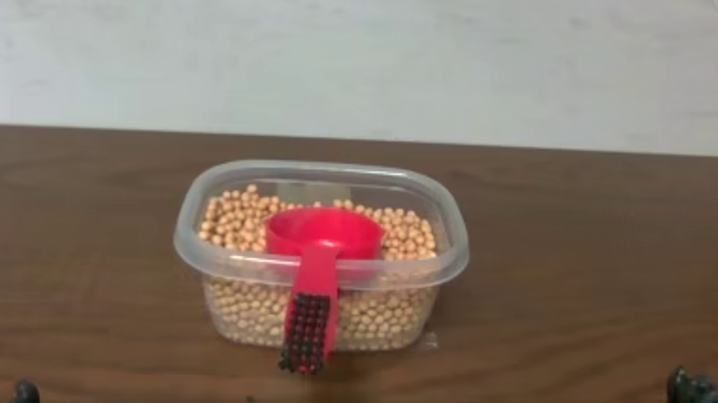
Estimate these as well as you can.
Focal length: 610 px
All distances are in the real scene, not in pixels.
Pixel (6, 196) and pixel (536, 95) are 49.0 cm apart.
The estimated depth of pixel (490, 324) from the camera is 38.5 cm.
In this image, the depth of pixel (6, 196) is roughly 47.1 cm.
